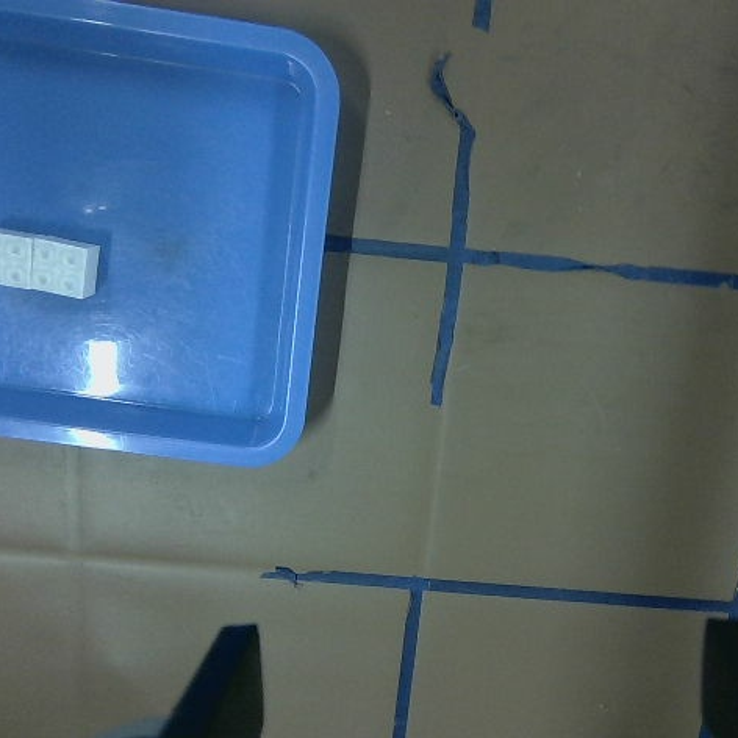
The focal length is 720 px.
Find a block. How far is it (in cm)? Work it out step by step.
Pixel: (64, 265)
Opposite edges: (60, 294), (68, 241)
Size in pixels = √((68 - 60)² + (294 - 241)²) = 54 px
Actual size ≈ 3.3 cm
Depth = focal length × actual size / size in pixels = 720 × 3.3 / 54 = 44.0 cm
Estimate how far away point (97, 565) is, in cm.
52.0
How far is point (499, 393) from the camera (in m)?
0.491
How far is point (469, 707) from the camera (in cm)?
55.6
